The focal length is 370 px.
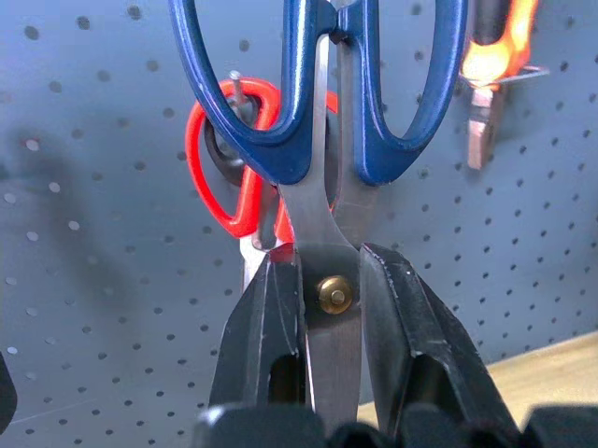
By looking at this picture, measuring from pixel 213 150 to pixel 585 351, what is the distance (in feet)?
1.187

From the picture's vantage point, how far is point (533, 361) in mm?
326

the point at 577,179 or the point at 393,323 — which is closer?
the point at 393,323

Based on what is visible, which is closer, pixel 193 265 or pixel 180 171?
pixel 180 171

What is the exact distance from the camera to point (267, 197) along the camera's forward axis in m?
0.190

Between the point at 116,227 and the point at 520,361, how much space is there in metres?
0.350

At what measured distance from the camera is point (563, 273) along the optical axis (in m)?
0.301

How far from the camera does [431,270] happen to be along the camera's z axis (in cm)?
27.4

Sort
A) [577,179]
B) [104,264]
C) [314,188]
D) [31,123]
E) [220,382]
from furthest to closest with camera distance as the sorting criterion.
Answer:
[577,179] → [104,264] → [31,123] → [314,188] → [220,382]

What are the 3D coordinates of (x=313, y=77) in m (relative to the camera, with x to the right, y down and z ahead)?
(0.004, -0.036, 0.089)

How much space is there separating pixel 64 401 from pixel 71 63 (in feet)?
0.787

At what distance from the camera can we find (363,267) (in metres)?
0.096

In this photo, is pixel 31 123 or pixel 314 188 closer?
pixel 314 188

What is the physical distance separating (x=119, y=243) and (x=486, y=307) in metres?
0.281

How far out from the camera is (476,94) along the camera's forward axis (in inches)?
8.19

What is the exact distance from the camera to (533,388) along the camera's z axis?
0.996 feet

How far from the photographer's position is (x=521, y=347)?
330 millimetres

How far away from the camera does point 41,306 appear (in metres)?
0.236

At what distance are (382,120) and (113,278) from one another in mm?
207

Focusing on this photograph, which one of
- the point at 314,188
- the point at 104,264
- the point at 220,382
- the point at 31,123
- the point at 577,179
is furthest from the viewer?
the point at 577,179

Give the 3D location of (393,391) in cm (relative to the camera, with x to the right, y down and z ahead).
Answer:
(1.8, 3.1, 6.9)

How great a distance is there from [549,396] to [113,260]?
1.136 ft

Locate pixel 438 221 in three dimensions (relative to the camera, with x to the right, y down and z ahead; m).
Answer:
(0.098, -0.003, 0.257)
